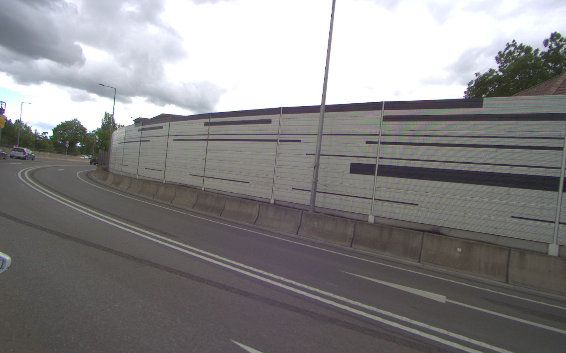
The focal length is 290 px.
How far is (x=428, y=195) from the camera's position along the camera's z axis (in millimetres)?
9648

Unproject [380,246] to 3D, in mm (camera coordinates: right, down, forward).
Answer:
(2953, 1853, 8975)

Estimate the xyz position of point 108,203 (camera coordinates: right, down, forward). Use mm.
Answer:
(-7143, 757, 11842)

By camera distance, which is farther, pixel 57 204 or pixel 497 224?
pixel 57 204

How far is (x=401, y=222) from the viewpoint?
10066mm

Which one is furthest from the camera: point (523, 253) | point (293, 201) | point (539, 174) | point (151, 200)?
point (151, 200)

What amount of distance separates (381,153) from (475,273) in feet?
15.1

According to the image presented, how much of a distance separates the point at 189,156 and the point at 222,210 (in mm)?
5766

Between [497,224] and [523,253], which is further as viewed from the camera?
[497,224]

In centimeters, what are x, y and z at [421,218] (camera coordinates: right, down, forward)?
(459, 109, 974)

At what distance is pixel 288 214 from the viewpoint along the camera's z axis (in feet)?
35.8

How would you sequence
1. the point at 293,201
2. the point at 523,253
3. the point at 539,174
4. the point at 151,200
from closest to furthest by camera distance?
1. the point at 523,253
2. the point at 539,174
3. the point at 293,201
4. the point at 151,200

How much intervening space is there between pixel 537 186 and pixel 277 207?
8044mm

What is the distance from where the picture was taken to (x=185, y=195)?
1483 centimetres

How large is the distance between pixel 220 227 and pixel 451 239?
7.00 metres

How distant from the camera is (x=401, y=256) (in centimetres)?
853

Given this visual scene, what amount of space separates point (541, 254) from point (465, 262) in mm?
2349

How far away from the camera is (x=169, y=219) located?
10142 mm

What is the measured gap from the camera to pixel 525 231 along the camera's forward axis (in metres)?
8.38

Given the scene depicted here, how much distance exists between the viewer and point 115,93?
41.4m

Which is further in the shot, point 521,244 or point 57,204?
point 57,204

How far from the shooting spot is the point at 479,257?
25.4 feet

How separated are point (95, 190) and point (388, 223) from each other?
16.0 meters
